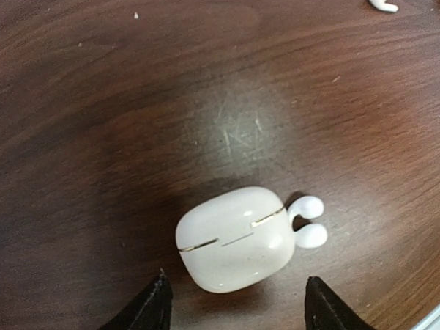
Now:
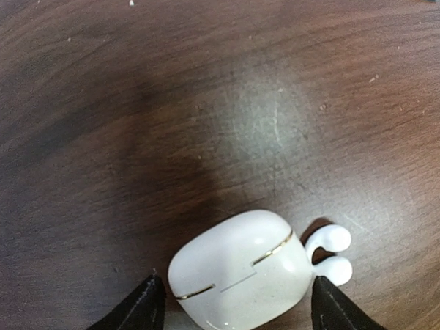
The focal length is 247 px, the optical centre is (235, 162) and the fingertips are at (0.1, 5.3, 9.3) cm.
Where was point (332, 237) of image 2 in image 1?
[308, 207]
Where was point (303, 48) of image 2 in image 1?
[278, 55]
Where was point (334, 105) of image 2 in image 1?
[304, 100]
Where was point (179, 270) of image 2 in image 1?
[188, 226]
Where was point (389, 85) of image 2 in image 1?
[350, 84]
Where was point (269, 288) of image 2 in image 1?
[261, 249]
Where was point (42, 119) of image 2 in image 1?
[54, 113]
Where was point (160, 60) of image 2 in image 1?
[162, 64]
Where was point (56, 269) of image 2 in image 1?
[63, 250]
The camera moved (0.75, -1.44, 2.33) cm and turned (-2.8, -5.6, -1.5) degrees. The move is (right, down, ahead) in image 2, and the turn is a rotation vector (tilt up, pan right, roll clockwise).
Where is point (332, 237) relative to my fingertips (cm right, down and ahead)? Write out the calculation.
Same point in image 1: (308, 207)
Lens distortion: too large to triangulate
Estimated depth ≈ 9.7 cm
Right of the camera ≈ 4.2 cm
Down from the camera ≈ 3.2 cm
Offset = (right, down, depth) - fingertips = (4.2, 3.2, 9.7) - (0.1, 5.3, 9.3) = (4.1, -2.1, 0.4) cm
Would the fingertips close on that exact spot? maybe
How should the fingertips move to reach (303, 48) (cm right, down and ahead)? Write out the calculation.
Same point in image 1: (278, 55)
Lens distortion: too large to triangulate
Estimated depth ≈ 10.6 cm
Right of the camera ≈ 3.2 cm
Down from the camera ≈ -5.4 cm
Offset = (right, down, depth) - fingertips = (3.2, -5.4, 10.6) - (0.1, 5.3, 9.3) = (3.1, -10.7, 1.3) cm
Would the fingertips close on that exact spot? no
